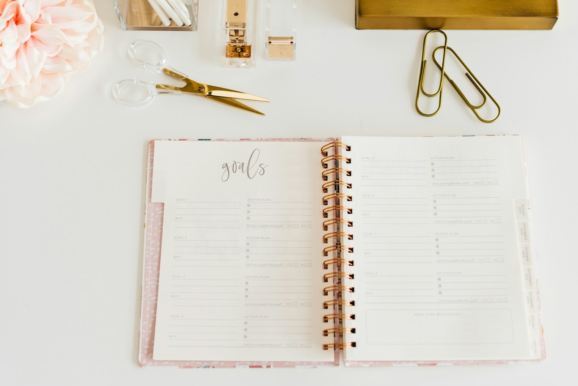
In this image, the depth of the spot at (x=94, y=85) is roughly 623 mm.
In this image, the depth of the gold scissors is roughly 616 mm.
In this image, the depth of the gold spiral binding at (x=337, y=245) is roughly 578 mm.
In this image, the depth of the planner page at (x=439, y=250) is roughly 580 mm.
